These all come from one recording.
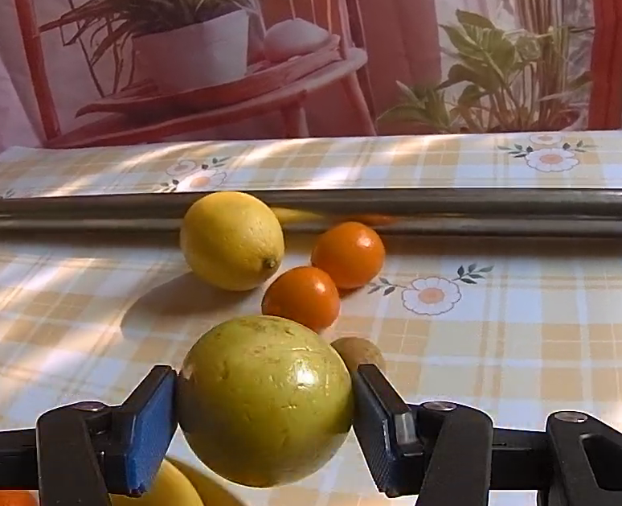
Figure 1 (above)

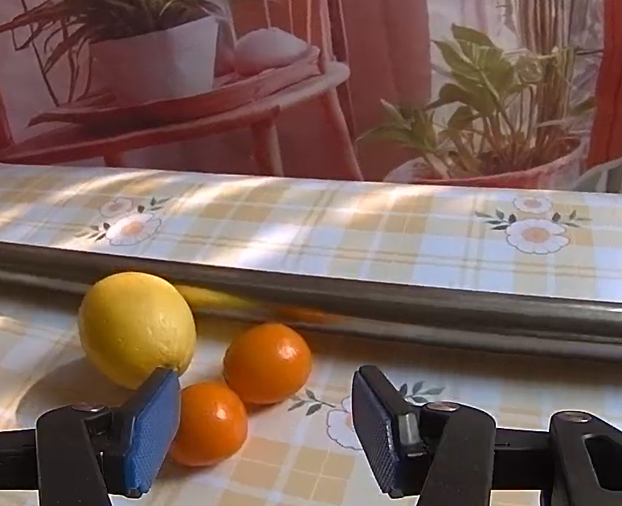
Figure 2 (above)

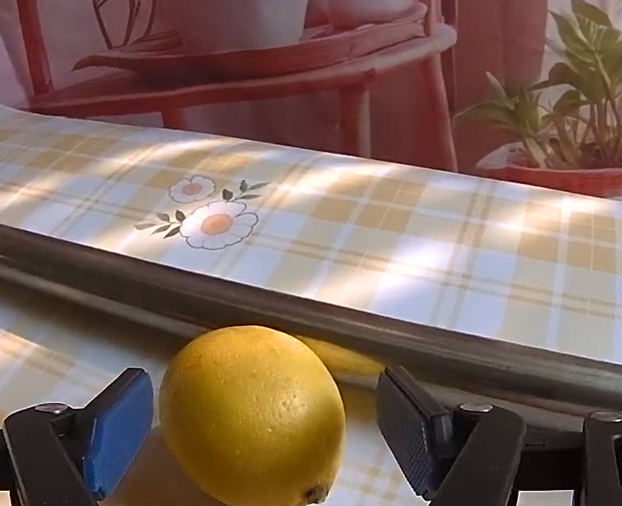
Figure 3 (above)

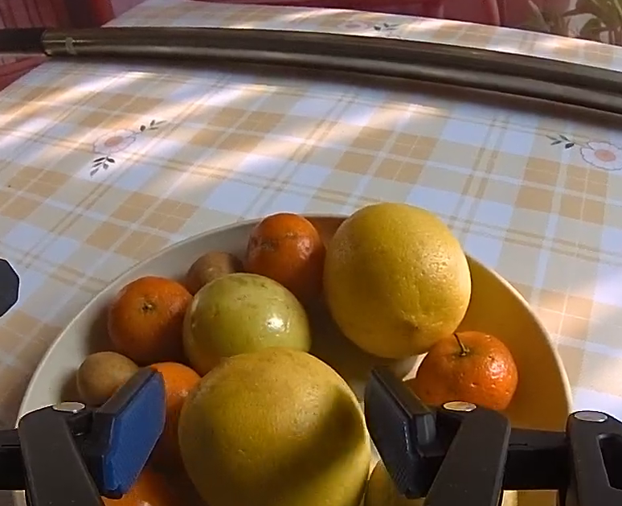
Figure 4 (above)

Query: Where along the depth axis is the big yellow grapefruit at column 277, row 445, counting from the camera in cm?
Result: 12.3 cm or so.
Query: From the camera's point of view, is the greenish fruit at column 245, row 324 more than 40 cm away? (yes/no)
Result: No
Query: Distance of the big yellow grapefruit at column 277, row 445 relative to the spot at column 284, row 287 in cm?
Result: They're about 10.5 cm apart.
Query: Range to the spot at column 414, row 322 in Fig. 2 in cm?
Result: About 27.7 cm.
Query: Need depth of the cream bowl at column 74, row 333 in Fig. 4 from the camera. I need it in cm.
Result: Around 23.6 cm.
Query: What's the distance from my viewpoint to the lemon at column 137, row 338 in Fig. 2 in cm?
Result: 26.1 cm or so.
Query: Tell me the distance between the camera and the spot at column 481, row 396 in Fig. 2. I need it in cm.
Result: Around 26.0 cm.
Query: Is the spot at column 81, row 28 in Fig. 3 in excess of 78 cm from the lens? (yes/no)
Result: No
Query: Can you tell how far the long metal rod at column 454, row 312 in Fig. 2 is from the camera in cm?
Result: 27.1 cm from the camera.
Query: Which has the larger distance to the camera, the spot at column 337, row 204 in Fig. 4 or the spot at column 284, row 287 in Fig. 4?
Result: The spot at column 337, row 204 in Fig. 4 is further.
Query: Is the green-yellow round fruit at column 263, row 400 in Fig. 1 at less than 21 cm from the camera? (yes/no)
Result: Yes
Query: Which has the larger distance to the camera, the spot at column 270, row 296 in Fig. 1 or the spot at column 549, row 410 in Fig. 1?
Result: The spot at column 270, row 296 in Fig. 1.
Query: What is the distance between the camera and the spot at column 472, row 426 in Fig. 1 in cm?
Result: Roughly 9.3 cm from the viewpoint.
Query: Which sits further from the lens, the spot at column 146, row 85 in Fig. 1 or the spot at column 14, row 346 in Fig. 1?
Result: Probably the spot at column 146, row 85 in Fig. 1.
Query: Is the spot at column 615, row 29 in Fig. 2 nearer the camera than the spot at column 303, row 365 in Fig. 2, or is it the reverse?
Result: The nearer one is the spot at column 303, row 365 in Fig. 2.
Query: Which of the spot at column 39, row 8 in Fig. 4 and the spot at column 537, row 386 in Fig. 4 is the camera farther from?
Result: The spot at column 39, row 8 in Fig. 4 sits farther back.
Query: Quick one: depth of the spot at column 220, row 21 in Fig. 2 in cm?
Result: I'd say 62.3 cm.
